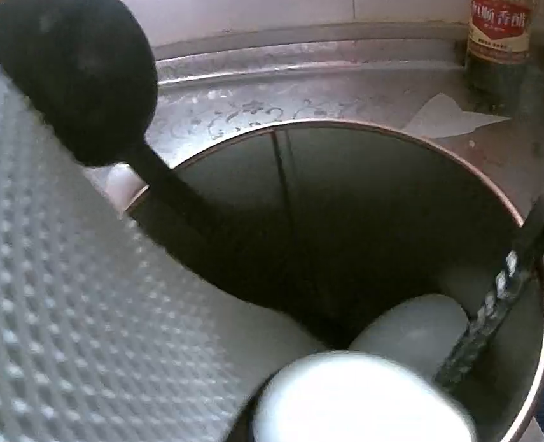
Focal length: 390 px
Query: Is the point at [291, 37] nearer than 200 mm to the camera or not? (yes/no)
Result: no
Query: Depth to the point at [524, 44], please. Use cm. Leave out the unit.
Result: 26.9
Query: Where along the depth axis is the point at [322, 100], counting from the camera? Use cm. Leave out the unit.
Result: 34.4
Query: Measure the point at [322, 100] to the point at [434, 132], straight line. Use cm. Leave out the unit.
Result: 10.8
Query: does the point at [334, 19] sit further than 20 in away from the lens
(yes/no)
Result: no
